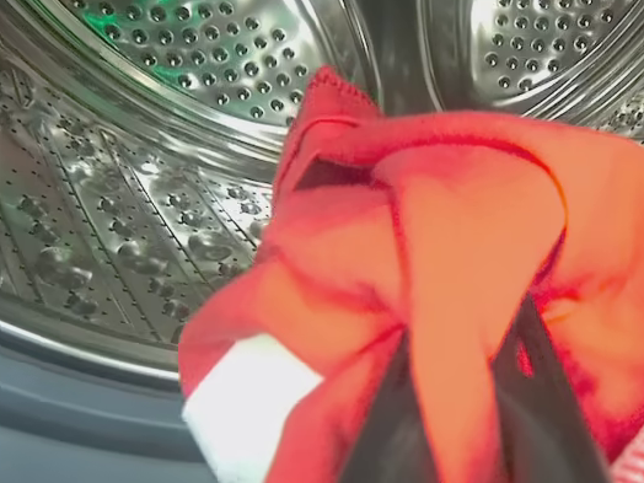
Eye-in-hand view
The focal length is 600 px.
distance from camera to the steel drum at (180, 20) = 0.466 metres.
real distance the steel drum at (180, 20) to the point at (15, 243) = 0.194 metres.
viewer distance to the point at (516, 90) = 0.460 metres.
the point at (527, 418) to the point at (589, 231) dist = 0.041 metres.
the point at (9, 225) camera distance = 0.384 metres.
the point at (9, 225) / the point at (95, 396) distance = 0.197 metres.
